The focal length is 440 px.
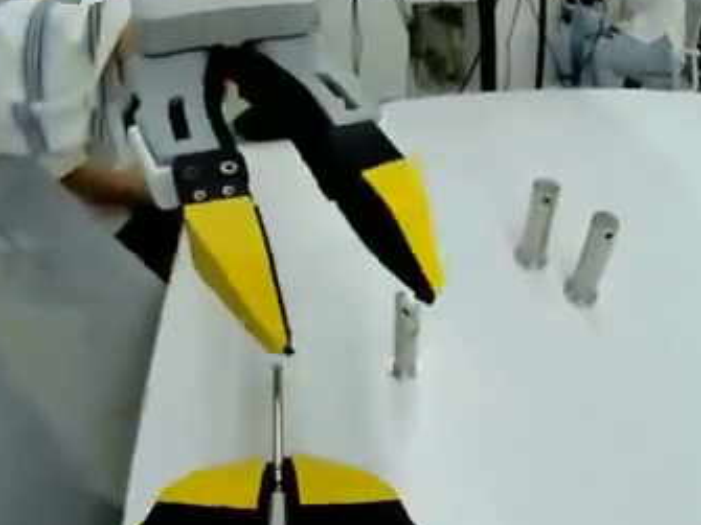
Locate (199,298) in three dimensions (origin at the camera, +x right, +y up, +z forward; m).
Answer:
(-0.111, -0.027, 0.314)

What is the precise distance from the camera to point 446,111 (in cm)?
51.4

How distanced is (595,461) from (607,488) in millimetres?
18

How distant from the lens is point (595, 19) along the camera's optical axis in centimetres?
160.1

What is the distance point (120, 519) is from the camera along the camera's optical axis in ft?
0.680

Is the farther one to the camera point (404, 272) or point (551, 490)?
point (551, 490)

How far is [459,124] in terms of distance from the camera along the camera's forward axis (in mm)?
487

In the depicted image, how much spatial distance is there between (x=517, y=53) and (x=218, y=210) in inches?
82.37

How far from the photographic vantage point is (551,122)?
48.4 centimetres

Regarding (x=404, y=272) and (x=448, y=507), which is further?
(x=448, y=507)

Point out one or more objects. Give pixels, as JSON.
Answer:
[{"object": "cotter pin", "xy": [277, 411]}]

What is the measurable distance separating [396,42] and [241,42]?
96.5 centimetres

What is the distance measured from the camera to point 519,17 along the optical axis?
168.5cm

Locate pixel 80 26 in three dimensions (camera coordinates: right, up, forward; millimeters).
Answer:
(-154, 145, 201)

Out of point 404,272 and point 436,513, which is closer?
point 404,272

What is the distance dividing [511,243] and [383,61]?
2.783 ft

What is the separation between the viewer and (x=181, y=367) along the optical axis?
0.266m

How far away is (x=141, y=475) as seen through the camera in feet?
0.686
